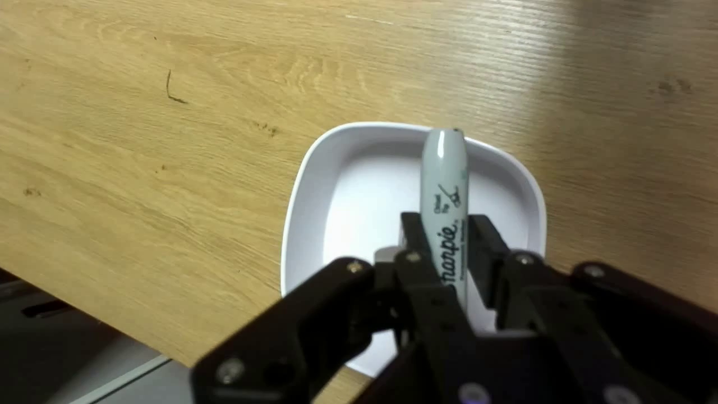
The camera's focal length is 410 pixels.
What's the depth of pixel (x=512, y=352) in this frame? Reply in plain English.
About 9.1 centimeters.
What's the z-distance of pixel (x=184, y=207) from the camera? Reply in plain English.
It's 41.3 centimeters away.
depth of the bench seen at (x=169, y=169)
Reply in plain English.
41.7 centimeters or so.
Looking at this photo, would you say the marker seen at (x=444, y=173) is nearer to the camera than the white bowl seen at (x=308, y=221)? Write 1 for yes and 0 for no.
1
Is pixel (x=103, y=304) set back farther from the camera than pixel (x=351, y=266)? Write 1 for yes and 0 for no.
1
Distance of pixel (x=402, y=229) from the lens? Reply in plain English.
I'd estimate 15.2 centimeters.
